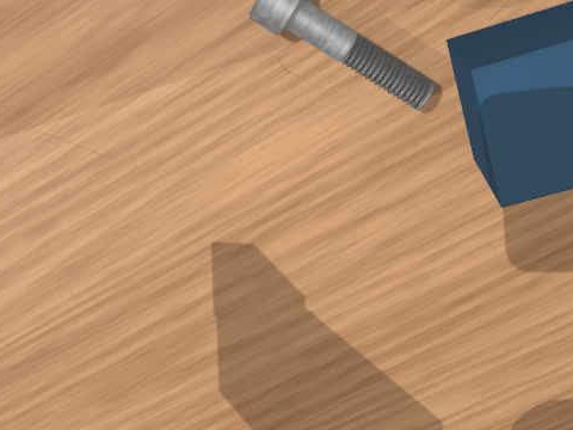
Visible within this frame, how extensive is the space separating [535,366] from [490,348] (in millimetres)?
15

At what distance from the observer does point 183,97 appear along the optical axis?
177 mm

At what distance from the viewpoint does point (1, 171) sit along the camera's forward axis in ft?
0.615

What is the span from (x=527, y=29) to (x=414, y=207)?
53mm

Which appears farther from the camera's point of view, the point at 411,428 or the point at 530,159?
the point at 411,428

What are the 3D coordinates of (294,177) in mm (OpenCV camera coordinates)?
(2, -10, 185)

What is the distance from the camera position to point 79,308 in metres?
0.204

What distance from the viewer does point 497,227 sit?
7.45 inches

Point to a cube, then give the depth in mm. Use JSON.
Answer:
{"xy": [552, 100], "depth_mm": 143}

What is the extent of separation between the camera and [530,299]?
19.8 cm

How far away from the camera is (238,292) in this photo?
20.0cm

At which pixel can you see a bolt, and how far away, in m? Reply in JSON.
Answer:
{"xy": [344, 47], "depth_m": 0.161}

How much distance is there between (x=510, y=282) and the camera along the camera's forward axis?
0.643 feet

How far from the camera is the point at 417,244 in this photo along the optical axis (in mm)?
192

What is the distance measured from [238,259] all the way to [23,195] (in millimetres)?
58

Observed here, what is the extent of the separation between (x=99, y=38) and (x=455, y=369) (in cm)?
13.1

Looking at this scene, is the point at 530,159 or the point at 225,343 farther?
the point at 225,343

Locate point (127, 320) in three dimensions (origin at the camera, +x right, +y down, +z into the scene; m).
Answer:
(-0.045, 0.030, 0.205)
